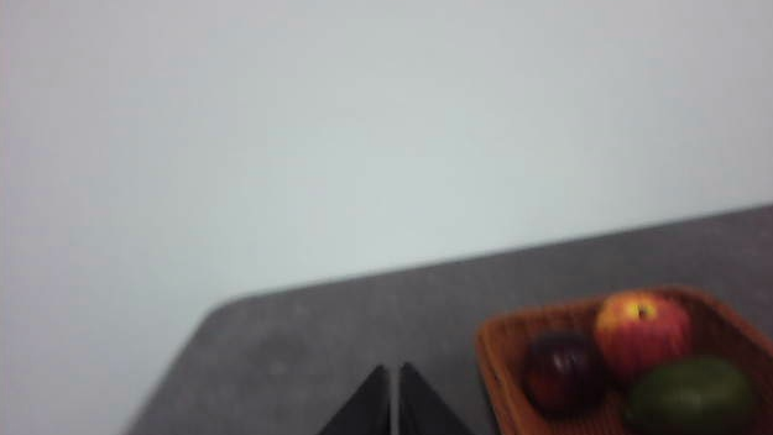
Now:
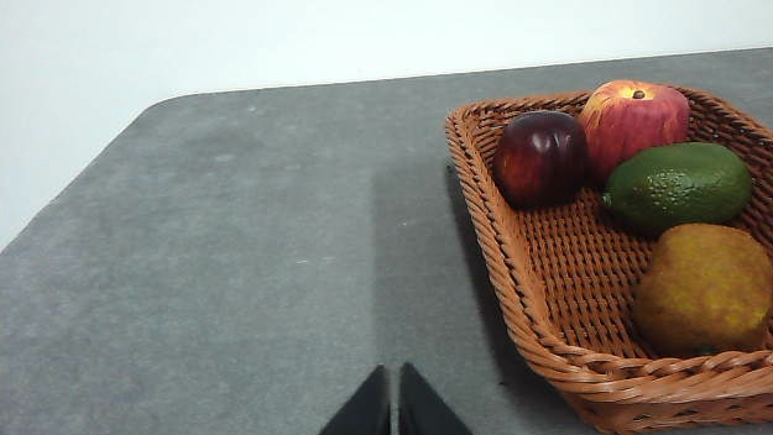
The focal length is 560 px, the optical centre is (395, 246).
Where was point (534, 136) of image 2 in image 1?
[555, 356]
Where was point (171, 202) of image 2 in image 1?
[235, 423]
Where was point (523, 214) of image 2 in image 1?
[556, 423]
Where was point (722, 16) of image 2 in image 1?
[716, 185]
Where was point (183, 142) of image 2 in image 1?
[241, 351]
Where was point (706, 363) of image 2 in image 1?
out of view
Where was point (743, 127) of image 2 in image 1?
[744, 339]
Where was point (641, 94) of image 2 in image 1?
[644, 310]
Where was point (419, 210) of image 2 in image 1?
hidden
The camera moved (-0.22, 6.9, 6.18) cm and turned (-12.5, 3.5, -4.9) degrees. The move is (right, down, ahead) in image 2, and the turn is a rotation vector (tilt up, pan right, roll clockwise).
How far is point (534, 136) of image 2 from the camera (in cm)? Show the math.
In image 1: (555, 356)
Lens distortion: small
With the camera's turn undone = (555, 356) rotated by (12.5, -3.5, 4.9) degrees = (511, 243)
Parallax in y = 243 - 136 = 107 px
Pixels from centre = 243 - 246 = -3 px
Depth = (focal length · move down - pixels from centre · move ahead) / parallax = (560 · 6.9 - (-3) · 6.18) / 107 = (3864 - (-18.54)) / 107 = 3882.54 / 107 = 36.3 cm
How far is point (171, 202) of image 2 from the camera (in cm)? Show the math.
In image 1: (235, 423)
Lens distortion: small
With the camera's turn undone = (235, 423) rotated by (12.5, -3.5, 4.9) degrees = (195, 282)
Parallax in y = 282 - 202 = 80 px
Pixels from centre = 282 - 246 = 36 px
Depth = (focal length · move down - pixels from centre · move ahead) / parallax = (560 · 6.9 - 36 · 6.18) / 80 = (3864 - 222.48) / 80 = 3641.52 / 80 = 45.5 cm
